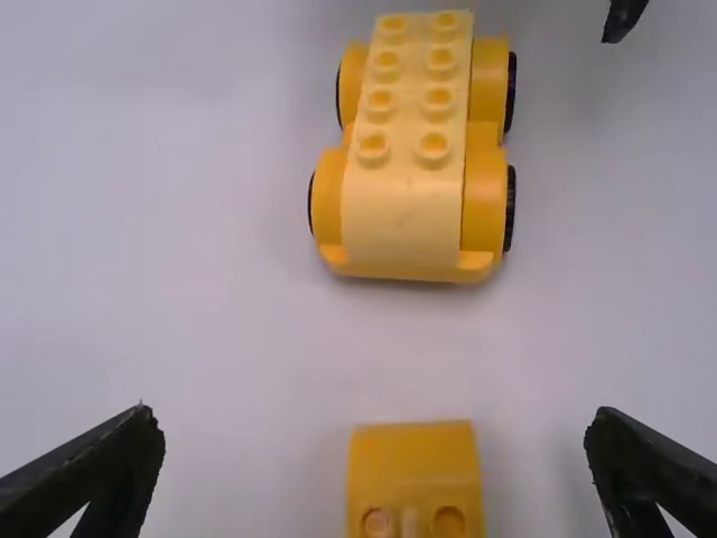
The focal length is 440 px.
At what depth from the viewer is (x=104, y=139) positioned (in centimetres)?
20.1

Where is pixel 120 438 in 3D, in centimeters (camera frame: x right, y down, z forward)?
(-4.6, 3.1, 8.0)

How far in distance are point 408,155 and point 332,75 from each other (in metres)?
0.098

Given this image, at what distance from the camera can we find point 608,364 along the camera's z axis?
125 millimetres

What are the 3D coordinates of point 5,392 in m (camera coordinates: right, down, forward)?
(-0.129, 0.043, 0.154)

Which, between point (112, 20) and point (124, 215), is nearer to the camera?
point (124, 215)

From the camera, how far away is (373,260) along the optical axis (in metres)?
0.127

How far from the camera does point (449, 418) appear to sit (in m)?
0.127

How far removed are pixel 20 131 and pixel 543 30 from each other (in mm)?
251

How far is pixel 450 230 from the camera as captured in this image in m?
0.116

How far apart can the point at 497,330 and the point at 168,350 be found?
111 millimetres

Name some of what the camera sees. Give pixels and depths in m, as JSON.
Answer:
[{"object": "small orange-yellow block", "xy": [412, 465], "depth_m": 0.102}]

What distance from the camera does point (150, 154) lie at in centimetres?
19.2

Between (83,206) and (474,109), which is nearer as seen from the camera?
(474,109)

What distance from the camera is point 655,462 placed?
7.3 cm

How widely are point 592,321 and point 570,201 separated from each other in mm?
43

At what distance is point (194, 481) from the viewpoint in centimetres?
13.1

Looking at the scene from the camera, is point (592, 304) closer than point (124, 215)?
Yes
